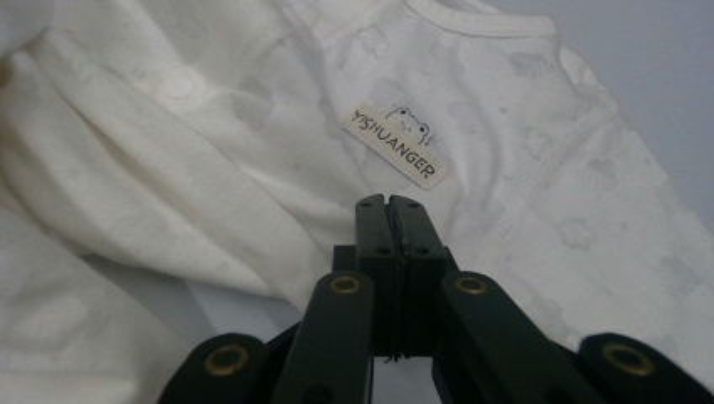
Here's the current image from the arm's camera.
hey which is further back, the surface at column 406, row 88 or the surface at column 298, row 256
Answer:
the surface at column 406, row 88
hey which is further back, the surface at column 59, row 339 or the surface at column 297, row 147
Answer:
the surface at column 297, row 147
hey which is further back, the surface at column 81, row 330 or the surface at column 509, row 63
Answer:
the surface at column 509, row 63
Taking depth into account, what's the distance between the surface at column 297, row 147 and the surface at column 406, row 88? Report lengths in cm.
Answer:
about 6.1 centimeters
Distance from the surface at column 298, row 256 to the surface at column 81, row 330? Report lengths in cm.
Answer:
about 5.0 centimeters
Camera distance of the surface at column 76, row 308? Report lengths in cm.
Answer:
about 8.0 centimeters
